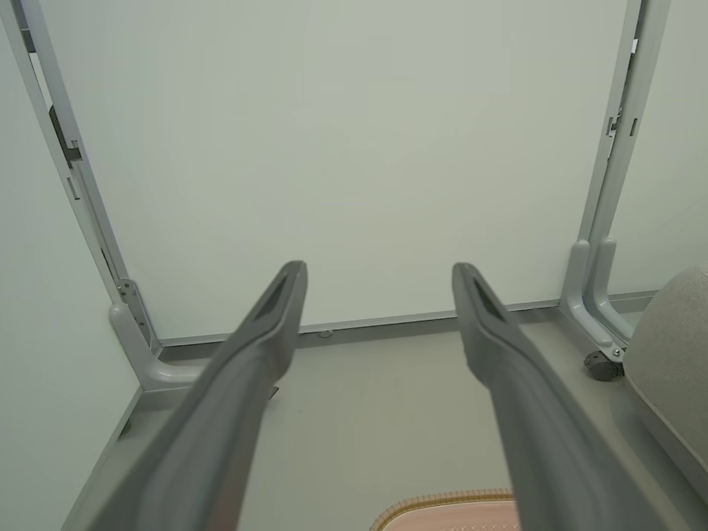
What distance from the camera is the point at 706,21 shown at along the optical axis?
23.06 inches

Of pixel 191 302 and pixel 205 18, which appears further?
pixel 191 302

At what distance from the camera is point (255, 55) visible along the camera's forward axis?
563 millimetres

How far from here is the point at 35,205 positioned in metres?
0.458

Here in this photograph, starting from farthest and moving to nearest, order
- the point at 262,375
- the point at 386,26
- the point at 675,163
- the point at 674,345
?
the point at 675,163
the point at 386,26
the point at 674,345
the point at 262,375

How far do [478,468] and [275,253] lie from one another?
1.729ft

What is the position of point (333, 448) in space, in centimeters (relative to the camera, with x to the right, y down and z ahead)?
(-3.4, 32.1, 64.1)

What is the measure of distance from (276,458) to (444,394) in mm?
335

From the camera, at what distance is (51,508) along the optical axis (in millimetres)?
452

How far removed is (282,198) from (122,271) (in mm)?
345

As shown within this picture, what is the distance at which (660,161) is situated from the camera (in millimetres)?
707

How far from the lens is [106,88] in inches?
22.19

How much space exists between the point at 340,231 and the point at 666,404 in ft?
1.969

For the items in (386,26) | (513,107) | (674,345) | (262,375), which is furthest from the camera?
(513,107)

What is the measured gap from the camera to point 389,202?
0.700m

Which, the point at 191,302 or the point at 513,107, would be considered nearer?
the point at 513,107

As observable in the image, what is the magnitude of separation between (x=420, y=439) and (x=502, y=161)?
541 millimetres

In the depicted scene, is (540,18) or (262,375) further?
(540,18)

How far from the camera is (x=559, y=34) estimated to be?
1.923ft

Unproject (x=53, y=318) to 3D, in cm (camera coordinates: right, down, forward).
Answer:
(-40.0, 7.1, 48.4)

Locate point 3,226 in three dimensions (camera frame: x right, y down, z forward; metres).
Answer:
(-0.404, -0.045, 0.412)

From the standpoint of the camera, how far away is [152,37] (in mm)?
538

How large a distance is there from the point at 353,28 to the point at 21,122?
47.3 cm
